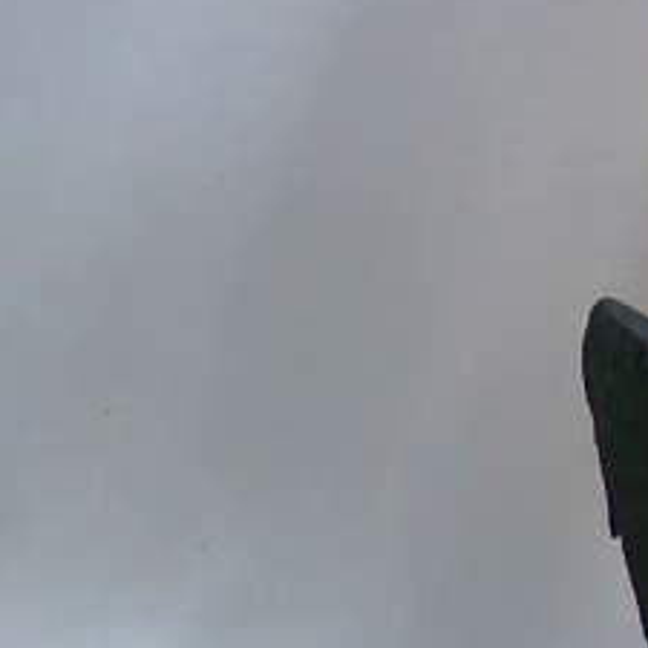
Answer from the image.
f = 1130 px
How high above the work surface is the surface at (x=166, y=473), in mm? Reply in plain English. It's 0 mm up.
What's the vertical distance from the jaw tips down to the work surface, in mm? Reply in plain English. I'd estimate 386 mm.
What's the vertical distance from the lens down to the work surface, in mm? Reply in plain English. It's 524 mm up.
